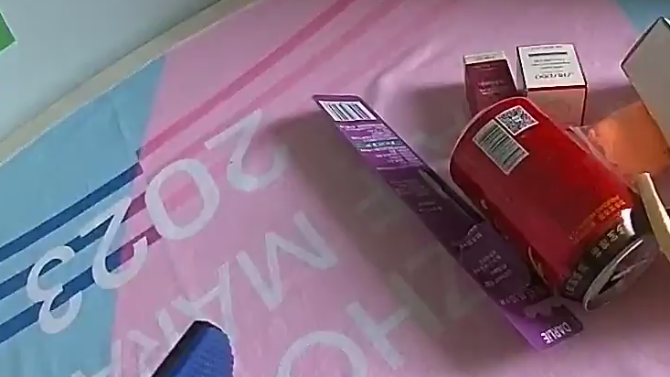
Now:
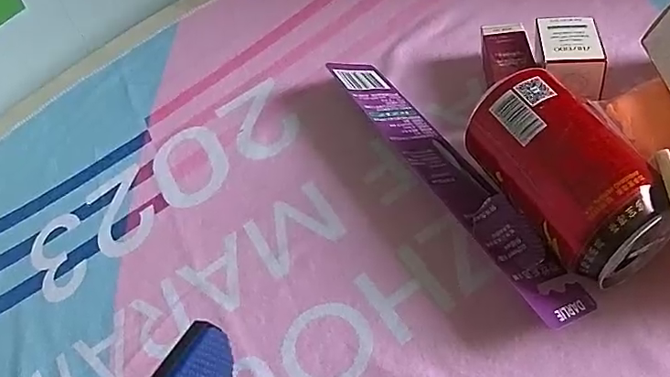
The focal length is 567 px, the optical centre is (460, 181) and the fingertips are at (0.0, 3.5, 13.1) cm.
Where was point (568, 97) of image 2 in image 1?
[550, 125]
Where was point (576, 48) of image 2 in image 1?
[557, 74]
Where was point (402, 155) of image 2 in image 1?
[389, 184]
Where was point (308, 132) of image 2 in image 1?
[297, 163]
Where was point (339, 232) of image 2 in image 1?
[330, 262]
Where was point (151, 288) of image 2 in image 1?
[147, 319]
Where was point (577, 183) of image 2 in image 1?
[561, 209]
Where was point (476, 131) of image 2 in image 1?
[461, 160]
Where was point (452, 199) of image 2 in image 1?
[439, 228]
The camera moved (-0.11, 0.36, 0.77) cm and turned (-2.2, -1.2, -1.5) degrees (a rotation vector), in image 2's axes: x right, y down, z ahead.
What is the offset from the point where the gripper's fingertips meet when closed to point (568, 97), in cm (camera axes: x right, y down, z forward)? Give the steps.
In image 1: (550, 125)
Lens distortion: small
With the camera's turn undone = (550, 125) rotated by (2.2, 1.2, 1.5) degrees = (564, 105)
Shift in y = 105 - 97 = 8 px, too small to triangulate
Estimated depth: about 28.6 cm
Right of the camera: about 5.6 cm
Down from the camera: about -4.3 cm
Offset = (right, down, depth) - fingertips = (5.6, -4.3, 28.6) - (0.0, 3.5, 13.1) = (5.6, -7.8, 15.5) cm
Is that point where the fingertips would close? no
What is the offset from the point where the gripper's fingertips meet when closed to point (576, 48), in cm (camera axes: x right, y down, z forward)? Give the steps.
In image 1: (557, 74)
Lens distortion: small
With the camera's turn undone = (557, 74) rotated by (2.2, 1.2, 1.5) degrees = (573, 54)
Shift in y = 54 - 48 = 6 px, too small to triangulate
Estimated depth: about 34.1 cm
Right of the camera: about 7.2 cm
Down from the camera: about -8.3 cm
Offset = (right, down, depth) - fingertips = (7.2, -8.3, 34.1) - (0.0, 3.5, 13.1) = (7.2, -11.8, 21.0) cm
Is that point where the fingertips would close? no
